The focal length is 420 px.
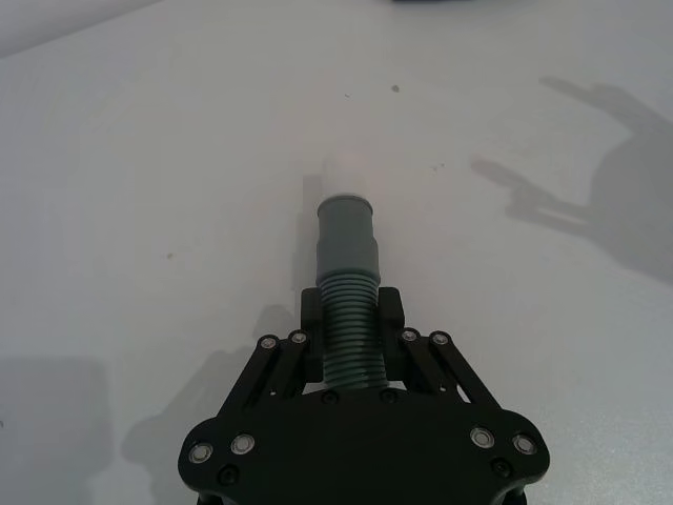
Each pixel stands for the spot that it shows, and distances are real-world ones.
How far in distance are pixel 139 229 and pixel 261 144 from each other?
0.258ft

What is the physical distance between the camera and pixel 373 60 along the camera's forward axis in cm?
25.4

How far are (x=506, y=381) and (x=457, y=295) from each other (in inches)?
1.61

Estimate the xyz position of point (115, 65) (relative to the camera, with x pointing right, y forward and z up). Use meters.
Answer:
(-0.138, 0.257, 0.118)

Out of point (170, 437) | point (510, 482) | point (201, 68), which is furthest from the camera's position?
point (201, 68)

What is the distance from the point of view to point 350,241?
0.164m

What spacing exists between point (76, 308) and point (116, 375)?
39 millimetres

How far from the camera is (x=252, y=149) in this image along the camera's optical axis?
22.8cm

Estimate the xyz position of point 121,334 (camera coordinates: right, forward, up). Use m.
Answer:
(-0.097, 0.186, -0.036)

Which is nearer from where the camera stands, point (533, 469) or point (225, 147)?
point (533, 469)

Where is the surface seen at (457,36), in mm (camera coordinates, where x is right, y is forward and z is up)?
(79, 264, 140)

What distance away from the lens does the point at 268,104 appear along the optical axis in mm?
242

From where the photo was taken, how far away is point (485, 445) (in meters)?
0.093

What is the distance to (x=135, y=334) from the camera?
0.187 meters

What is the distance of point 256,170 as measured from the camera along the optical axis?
22.3 cm

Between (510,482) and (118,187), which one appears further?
(118,187)

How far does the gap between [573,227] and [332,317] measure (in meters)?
0.132

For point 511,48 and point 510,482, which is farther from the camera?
point 511,48

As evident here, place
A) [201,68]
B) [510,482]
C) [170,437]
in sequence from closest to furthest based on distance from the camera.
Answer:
[510,482], [170,437], [201,68]

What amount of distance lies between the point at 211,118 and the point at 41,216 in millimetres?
104

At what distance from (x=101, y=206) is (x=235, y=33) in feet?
0.471

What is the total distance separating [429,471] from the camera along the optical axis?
88mm

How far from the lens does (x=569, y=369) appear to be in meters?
0.172
